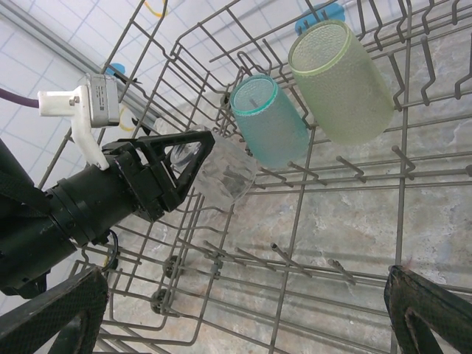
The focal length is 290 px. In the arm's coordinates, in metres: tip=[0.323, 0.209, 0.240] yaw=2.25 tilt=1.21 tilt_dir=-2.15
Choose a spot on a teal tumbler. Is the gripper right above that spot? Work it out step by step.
Teal tumbler: at (273, 128)
Where the gripper would land: (419, 349)
Error right in the picture ≈ -0.052 m
Error up in the picture ≈ 0.201 m
Picture right, in the arm's axes = (cos(yaw), sin(yaw)) = (cos(2.25), sin(2.25)) = (-0.628, 0.778)
Picture up, in the arm's axes = (-sin(yaw), cos(yaw)) = (-0.778, -0.628)
Move = error right × picture right + error up × picture up = -0.052 × (-0.628, 0.778) + 0.201 × (-0.778, -0.628) = (-0.124, -0.167) m
New position = tip + move = (0.323, 0.209) + (-0.124, -0.167) = (0.199, 0.042) m
Distance to move = √((-0.124)² + (-0.167)²) = 0.208 m
Lined up (within 0.02 m)? 0.208 ≥ 0.02, so no
